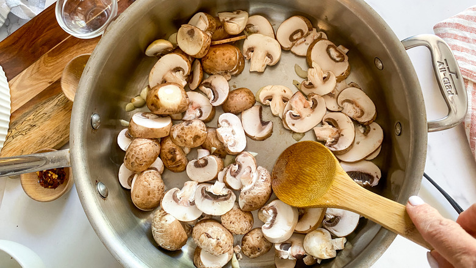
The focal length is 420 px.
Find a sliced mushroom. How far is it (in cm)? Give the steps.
Position in the image: (364, 143)
Endpoints: (345, 161), (379, 126)
Apparent span = √((379 - 345)² + (161 - 126)²) = 49 px
Actual span ≈ 4.9 cm
Distance from the camera = focal length · actual span / apparent span = 420 · 4.9 / 49 = 42.0 cm
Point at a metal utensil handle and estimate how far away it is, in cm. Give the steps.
Position in the image: (444, 79)
Endpoints: (429, 34), (457, 123)
Apparent span = √((457 - 429)² + (123 - 34)²) = 93 px
Actual span ≈ 8.0 cm
Distance from the camera = focal length · actual span / apparent span = 420 · 8.0 / 93 = 36.1 cm
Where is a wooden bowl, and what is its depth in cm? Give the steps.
Position in the image: (43, 191)
Endpoints: (21, 186), (74, 182)
Apparent span = √((74 - 21)² + (186 - 182)²) = 53 px
Actual span ≈ 5.2 cm
Distance from the camera = focal length · actual span / apparent span = 420 · 5.2 / 53 = 41.2 cm
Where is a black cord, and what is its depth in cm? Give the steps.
Position in the image: (445, 194)
Endpoints: (423, 172), (462, 212)
Apparent span = √((462 - 423)² + (212 - 172)²) = 56 px
Actual span ≈ 5.4 cm
Distance from the camera = focal length · actual span / apparent span = 420 · 5.4 / 56 = 40.5 cm
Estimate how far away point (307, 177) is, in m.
0.385
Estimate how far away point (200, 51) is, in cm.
40.9
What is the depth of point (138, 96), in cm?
45.0
